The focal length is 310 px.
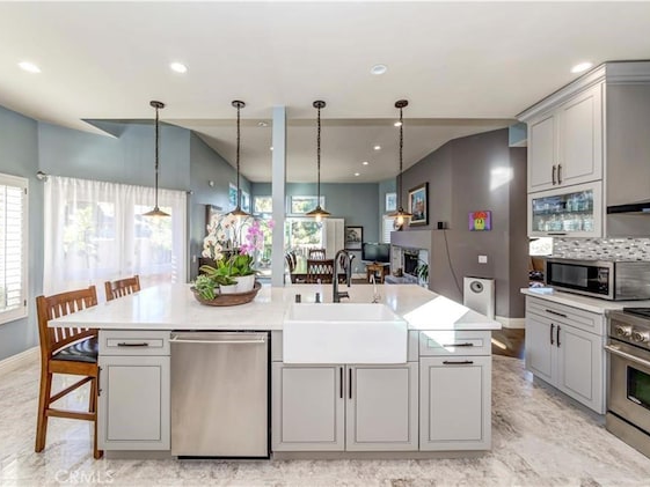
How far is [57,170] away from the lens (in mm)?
3499

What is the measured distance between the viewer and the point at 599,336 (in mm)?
2251

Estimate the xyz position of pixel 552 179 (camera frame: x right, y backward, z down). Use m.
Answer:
(2.05, -2.82, -0.58)

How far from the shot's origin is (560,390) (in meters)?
2.60

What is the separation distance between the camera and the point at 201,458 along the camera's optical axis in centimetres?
188

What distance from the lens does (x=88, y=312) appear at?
196cm

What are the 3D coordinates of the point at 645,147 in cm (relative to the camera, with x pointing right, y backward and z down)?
(242, -237, -73)

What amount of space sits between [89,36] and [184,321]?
75.2 inches

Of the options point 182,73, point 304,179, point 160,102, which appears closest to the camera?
point 182,73

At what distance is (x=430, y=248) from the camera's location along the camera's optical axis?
5283mm

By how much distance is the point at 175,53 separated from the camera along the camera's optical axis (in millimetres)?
2139

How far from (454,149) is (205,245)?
436 centimetres

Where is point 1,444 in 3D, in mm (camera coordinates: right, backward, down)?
(-2121, -1982, 1321)

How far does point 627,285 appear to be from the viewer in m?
2.36

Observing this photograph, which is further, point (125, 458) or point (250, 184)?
point (250, 184)

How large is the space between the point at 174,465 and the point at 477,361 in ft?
6.27

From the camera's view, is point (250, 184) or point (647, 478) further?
point (250, 184)

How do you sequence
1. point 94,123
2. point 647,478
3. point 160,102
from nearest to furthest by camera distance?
point 647,478, point 160,102, point 94,123

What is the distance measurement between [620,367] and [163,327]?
2.97 metres

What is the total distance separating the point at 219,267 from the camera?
90.7 inches

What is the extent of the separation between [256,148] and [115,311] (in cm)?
405

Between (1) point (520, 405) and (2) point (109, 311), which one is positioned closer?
(2) point (109, 311)

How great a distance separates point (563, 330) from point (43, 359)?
12.4 feet
